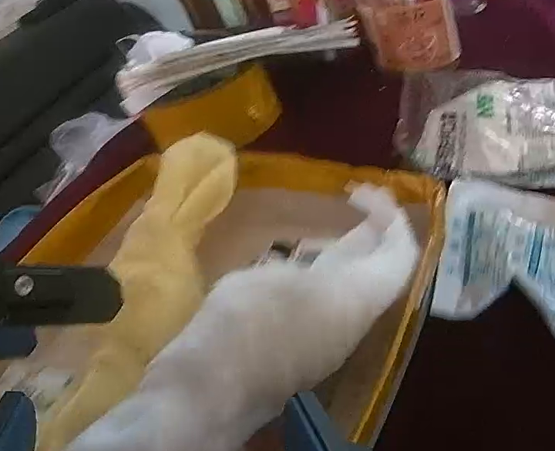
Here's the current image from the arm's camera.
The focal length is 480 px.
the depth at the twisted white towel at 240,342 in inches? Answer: approximately 5.5 inches
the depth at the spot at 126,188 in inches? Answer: approximately 10.9 inches
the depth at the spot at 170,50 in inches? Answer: approximately 44.9 inches
